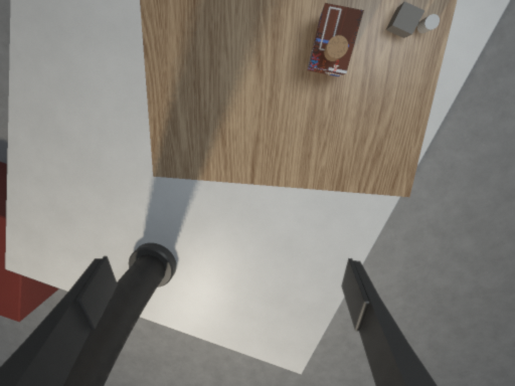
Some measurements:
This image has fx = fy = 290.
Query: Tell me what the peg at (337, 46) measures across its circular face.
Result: 2.3 cm.
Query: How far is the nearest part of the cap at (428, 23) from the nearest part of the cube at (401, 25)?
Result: 0.7 cm.
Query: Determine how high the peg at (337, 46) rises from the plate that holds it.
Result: 3.1 cm.
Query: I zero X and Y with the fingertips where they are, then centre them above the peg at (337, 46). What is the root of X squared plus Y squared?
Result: 13.9 cm.
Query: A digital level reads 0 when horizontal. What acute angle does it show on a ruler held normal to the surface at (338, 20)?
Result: 90 degrees.
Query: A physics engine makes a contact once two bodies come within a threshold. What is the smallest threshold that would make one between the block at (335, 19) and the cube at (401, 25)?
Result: 4.6 cm.
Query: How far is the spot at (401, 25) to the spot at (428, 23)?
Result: 3.5 cm.
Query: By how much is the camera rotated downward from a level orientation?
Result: 70 degrees.
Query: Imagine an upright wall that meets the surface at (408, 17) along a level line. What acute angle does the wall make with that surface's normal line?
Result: 0 degrees.
